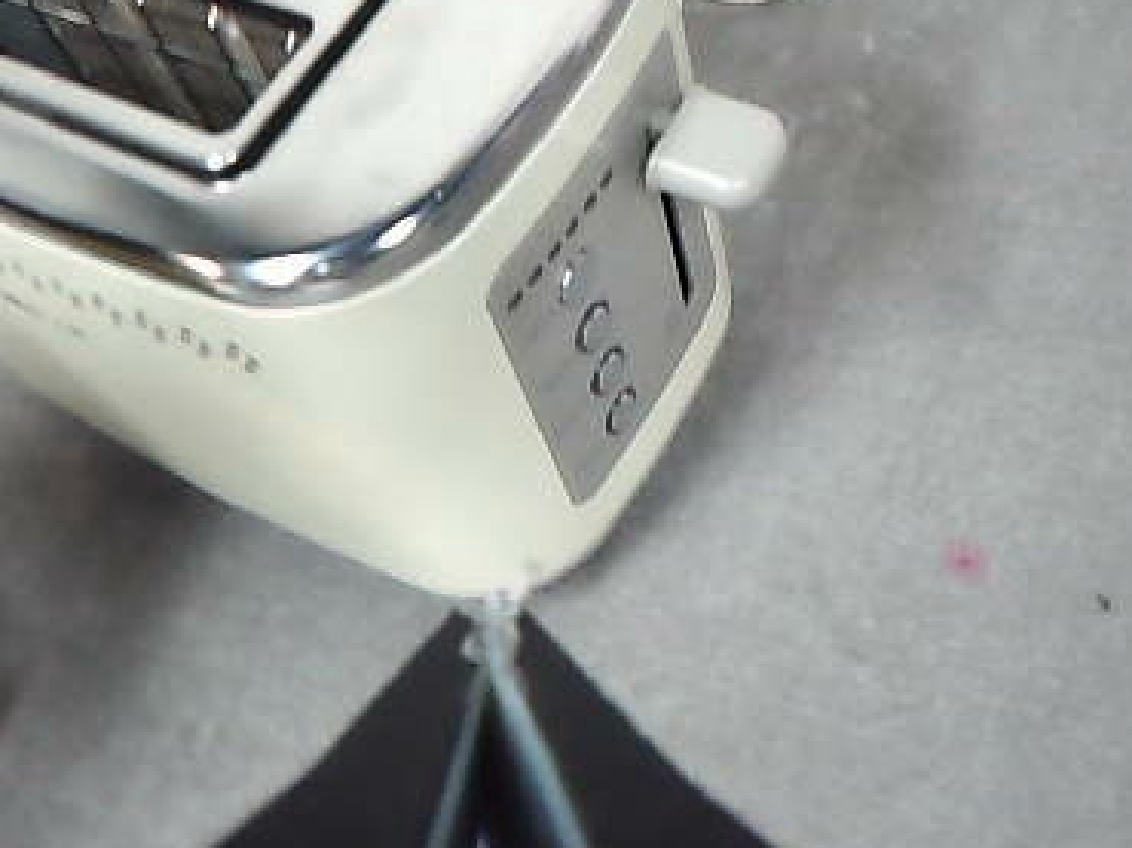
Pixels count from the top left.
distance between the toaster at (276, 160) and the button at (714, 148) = 4.0 inches
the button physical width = 1.1 inches
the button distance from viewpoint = 12.6 inches
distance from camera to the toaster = 11.4 inches
